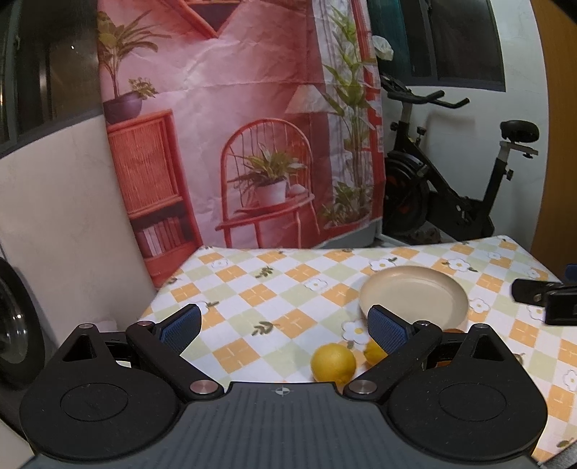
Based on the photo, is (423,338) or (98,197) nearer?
(423,338)

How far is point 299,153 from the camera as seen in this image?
104.8cm

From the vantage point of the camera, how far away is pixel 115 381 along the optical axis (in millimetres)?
55

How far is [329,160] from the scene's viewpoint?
45.38 inches

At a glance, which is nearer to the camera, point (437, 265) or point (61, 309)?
point (437, 265)

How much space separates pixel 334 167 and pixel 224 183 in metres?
0.534

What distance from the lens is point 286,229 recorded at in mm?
1132

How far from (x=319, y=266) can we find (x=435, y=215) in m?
1.071

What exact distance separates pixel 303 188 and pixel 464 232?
87.3cm

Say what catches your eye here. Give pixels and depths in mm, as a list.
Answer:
- beige plate [414,292]: 450 mm
- table [273,307]: 478 mm
- exercise bike [437,180]: 1217 mm
- printed backdrop [234,126]: 862 mm
- yellow lemon [333,363]: 300 mm

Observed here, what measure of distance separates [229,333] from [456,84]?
1740mm

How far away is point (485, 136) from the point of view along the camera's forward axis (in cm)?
108.7

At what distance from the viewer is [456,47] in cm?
104.3

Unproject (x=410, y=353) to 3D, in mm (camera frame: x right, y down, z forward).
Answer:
(40, 35, 74)

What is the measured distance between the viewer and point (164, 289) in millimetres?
560

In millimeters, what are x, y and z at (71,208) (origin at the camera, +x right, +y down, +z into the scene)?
(-876, -147, 856)

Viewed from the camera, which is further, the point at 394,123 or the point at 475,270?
the point at 394,123

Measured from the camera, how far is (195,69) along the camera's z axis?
0.709 metres
